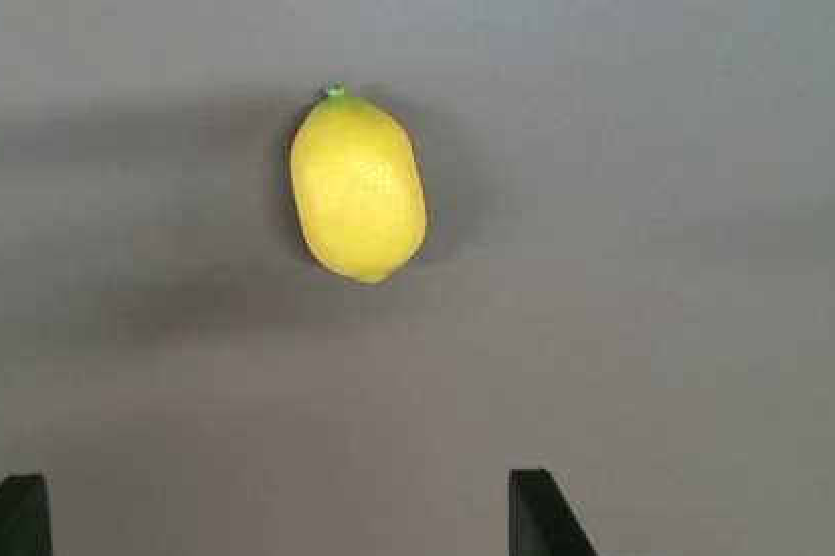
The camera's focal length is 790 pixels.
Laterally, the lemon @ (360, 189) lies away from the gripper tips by 2.5 cm to the right.
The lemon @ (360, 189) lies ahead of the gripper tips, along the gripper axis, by 19.3 cm.
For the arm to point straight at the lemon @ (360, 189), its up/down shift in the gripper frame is 4.1 cm up.
